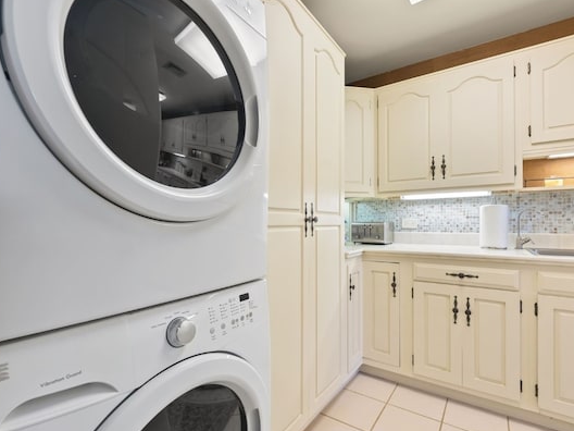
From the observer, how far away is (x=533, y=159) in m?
1.81

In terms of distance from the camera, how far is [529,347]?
4.85ft

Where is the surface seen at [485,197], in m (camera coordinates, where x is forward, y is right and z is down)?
(2.10, 1.47, -0.13)

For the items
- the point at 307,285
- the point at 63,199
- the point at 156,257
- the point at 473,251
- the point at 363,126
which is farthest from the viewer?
the point at 363,126

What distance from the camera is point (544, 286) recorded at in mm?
1442

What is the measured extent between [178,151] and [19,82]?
0.25 meters

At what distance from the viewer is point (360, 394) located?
5.82 feet

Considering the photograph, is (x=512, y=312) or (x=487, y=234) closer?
(x=512, y=312)

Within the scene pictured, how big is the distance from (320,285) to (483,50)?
6.45 ft

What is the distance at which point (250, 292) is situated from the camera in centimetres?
75

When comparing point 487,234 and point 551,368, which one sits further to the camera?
point 487,234

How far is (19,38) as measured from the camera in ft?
1.28

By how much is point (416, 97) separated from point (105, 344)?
2.31 meters

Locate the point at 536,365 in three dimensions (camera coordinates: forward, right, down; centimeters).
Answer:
(146, 131, 78)

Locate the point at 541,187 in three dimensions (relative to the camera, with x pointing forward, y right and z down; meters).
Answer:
(1.69, 1.52, -0.16)

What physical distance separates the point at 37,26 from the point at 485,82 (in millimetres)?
2254

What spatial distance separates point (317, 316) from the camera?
4.76 ft

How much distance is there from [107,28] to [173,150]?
220 mm

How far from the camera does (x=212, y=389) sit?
2.14ft

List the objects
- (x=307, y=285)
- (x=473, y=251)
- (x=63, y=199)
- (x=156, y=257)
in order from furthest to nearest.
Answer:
(x=473, y=251) > (x=307, y=285) > (x=156, y=257) > (x=63, y=199)

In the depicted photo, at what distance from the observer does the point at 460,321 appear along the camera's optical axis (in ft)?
5.42

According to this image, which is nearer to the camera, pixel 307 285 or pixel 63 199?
pixel 63 199

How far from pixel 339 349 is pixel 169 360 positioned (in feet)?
4.38
